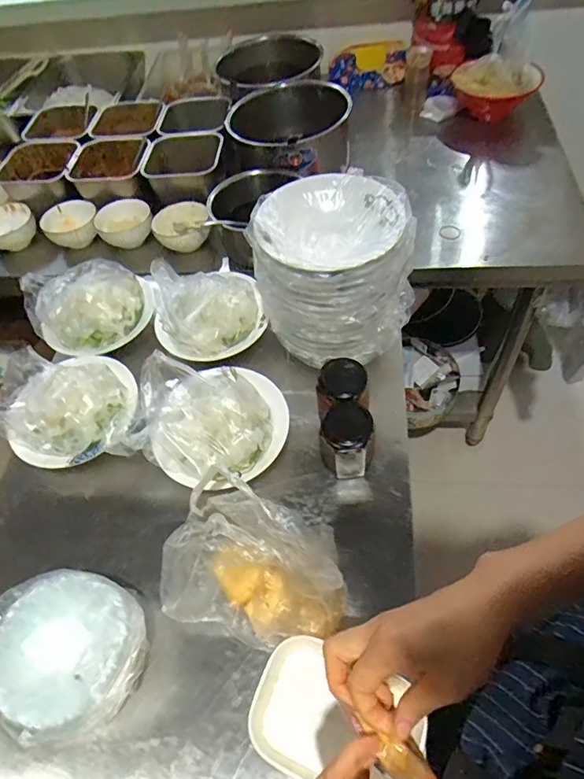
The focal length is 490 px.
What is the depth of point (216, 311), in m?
0.74
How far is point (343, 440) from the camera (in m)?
0.62
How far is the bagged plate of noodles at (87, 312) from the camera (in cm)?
81.0
